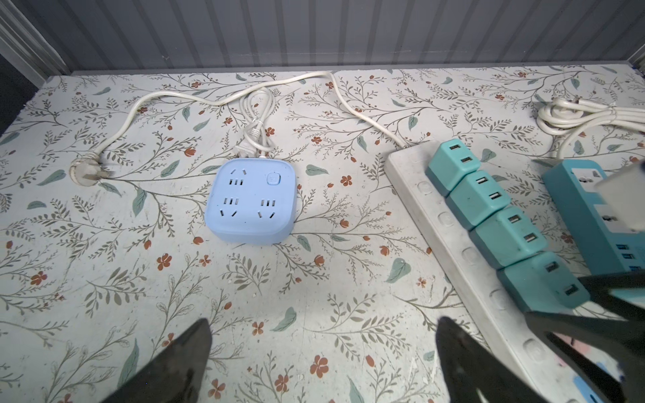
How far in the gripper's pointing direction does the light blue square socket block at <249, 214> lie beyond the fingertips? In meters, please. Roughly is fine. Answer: Approx. 0.16 meters.
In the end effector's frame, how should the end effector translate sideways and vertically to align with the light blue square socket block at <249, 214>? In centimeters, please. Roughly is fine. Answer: You'd move 8 centimeters to the left and 4 centimeters down.
